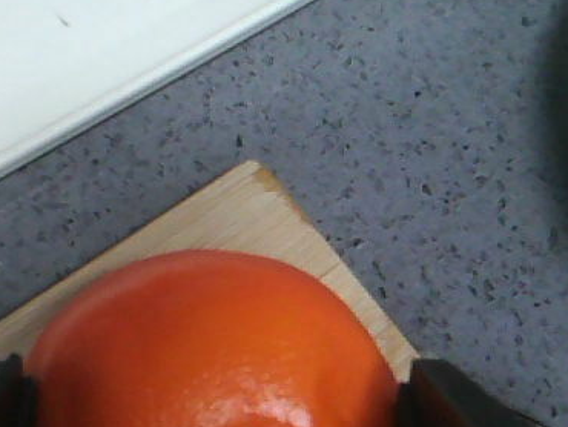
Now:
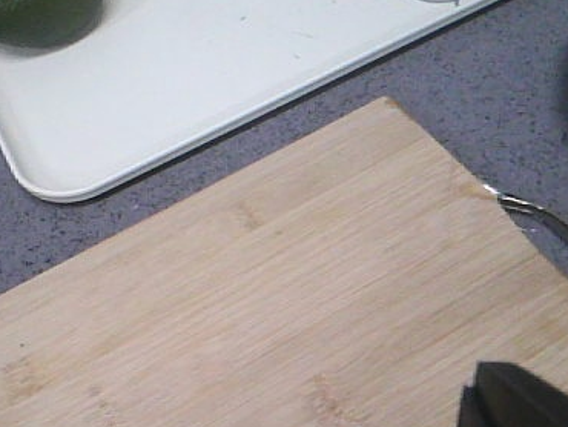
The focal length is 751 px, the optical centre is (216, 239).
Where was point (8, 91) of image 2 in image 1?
out of view
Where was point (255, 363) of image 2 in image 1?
out of view
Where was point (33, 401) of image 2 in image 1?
out of view
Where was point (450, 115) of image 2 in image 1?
[363, 182]
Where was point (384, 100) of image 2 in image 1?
[251, 170]
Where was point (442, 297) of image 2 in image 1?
out of view
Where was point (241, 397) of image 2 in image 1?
out of view
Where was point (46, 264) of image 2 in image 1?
out of view
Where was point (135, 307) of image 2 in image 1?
out of view
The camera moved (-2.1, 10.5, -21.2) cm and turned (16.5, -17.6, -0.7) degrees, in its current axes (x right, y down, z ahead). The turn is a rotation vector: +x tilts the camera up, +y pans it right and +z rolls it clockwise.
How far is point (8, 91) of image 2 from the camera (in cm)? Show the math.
In image 1: out of view, so can't triangulate
Depth by eye ≈ 44.2 cm
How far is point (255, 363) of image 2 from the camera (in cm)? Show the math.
In image 1: out of view, so can't triangulate
Depth by eye ≈ 30.8 cm
